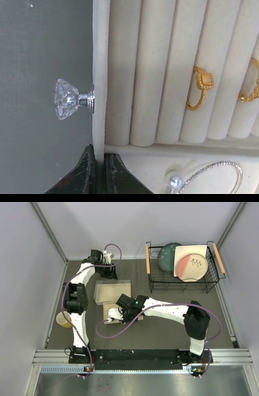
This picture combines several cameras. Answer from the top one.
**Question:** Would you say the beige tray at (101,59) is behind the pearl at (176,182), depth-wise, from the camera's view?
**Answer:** No

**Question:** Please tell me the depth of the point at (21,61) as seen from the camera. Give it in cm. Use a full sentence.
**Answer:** The point at (21,61) sits 17.5 centimeters from the camera.

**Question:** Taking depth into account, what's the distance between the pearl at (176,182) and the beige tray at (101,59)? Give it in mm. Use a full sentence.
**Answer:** Taking depth into account, the pearl at (176,182) and the beige tray at (101,59) are 129 millimeters apart.

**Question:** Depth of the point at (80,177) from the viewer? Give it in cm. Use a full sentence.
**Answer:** The point at (80,177) appears at a camera distance of 9.2 centimeters.

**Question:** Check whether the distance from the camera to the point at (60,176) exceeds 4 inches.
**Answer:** Yes

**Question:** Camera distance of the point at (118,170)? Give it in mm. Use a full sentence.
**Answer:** In camera coordinates, the point at (118,170) has a depth of 102 millimeters.

